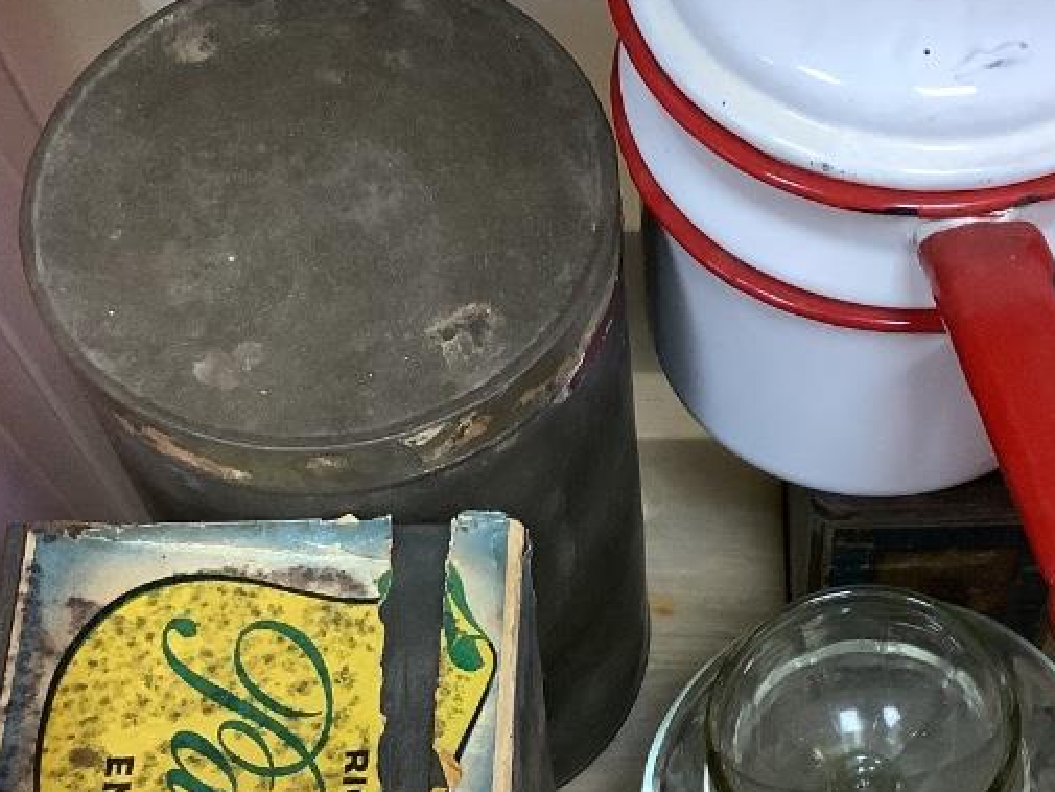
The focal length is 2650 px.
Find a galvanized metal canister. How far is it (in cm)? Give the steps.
Pixel: (362, 283)
Opposite edges: (143, 26), (644, 655)
Size in the image = √((644 - 143)² + (655 - 26)²) = 804 px
Actual size ≈ 20.6 cm
Depth = focal length × actual size / size in the image = 2650 × 20.6 / 804 = 67.9 cm
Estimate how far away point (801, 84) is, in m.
0.624
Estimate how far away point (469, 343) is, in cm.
65.9
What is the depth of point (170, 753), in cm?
65.9
